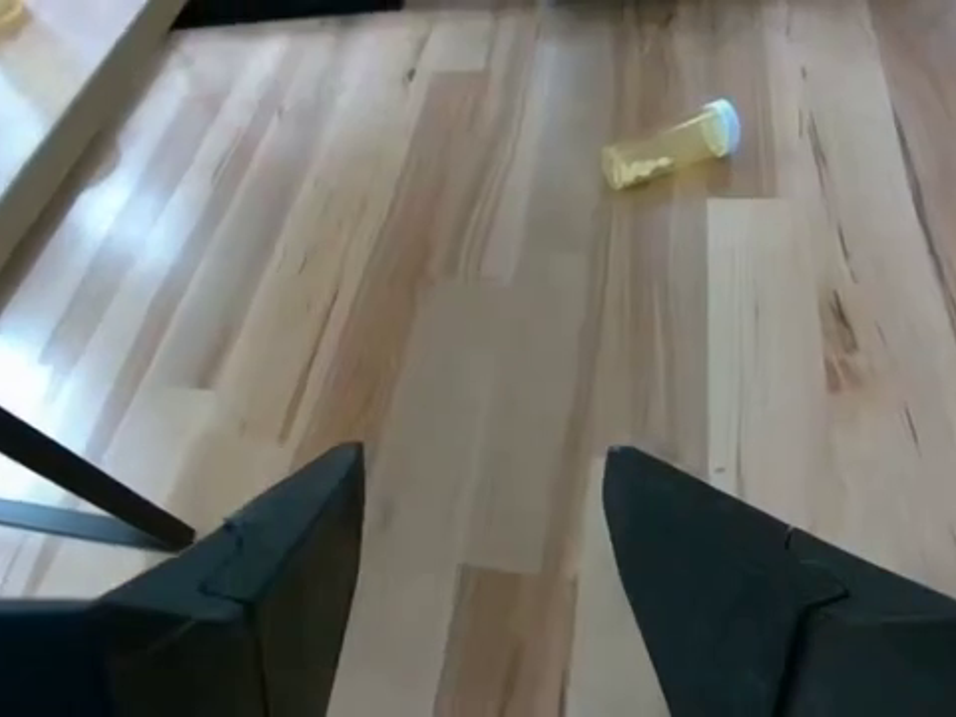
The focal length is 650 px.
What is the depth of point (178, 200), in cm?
38.7
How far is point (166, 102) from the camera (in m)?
0.450
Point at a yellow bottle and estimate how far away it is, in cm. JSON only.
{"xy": [702, 138], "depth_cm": 31.3}
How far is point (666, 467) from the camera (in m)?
0.096
